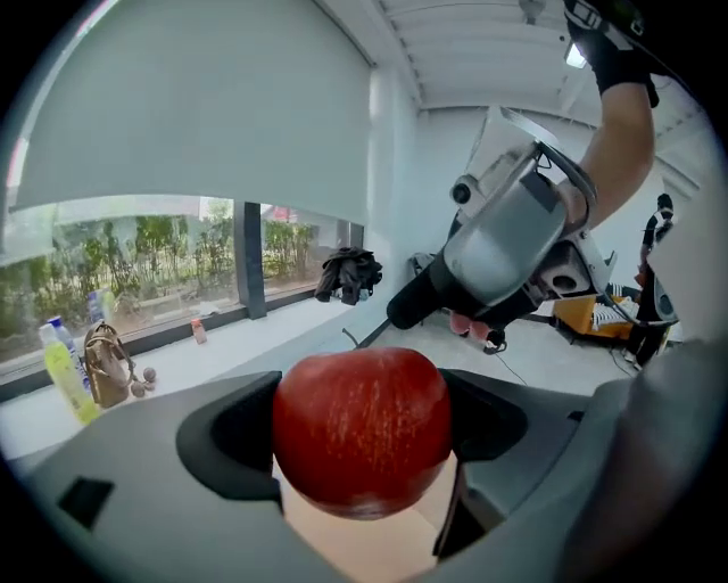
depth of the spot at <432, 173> The spot at <432, 173> sits about 6.8 feet away.
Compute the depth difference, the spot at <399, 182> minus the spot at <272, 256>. The spot at <399, 182> is farther by 1.7 feet.
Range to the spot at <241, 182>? That's 1.7 feet.
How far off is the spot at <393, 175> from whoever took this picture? Around 4.3 feet.
